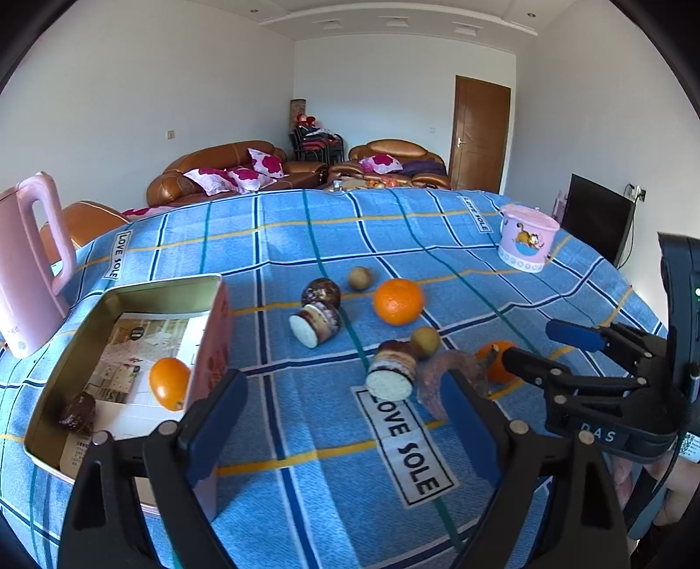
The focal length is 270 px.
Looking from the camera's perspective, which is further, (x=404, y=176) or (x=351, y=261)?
(x=404, y=176)

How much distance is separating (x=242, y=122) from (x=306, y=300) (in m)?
3.59

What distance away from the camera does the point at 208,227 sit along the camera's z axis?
13.98 inches

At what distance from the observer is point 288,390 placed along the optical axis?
181mm

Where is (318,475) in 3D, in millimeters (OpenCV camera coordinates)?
(-14, 101, 129)

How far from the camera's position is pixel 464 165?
3.47 m

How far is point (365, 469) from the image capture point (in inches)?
5.30

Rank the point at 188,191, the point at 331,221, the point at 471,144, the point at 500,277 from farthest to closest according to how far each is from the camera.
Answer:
the point at 471,144 → the point at 188,191 → the point at 331,221 → the point at 500,277

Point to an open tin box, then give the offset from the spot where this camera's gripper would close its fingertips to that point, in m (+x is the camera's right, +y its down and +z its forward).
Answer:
[209, 345], offset (-0.091, -0.003, 0.035)

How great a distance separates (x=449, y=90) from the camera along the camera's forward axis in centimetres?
286.5

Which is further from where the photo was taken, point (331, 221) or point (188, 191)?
point (188, 191)

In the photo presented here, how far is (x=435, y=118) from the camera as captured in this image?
10.494 ft

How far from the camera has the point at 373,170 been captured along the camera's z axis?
10.023 feet

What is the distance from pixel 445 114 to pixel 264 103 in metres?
2.67

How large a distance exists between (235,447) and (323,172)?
3.57m

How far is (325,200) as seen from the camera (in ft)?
1.33

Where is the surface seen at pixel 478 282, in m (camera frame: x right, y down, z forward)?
(0.166, -0.021, 0.296)

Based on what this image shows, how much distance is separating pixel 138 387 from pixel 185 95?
307.0cm
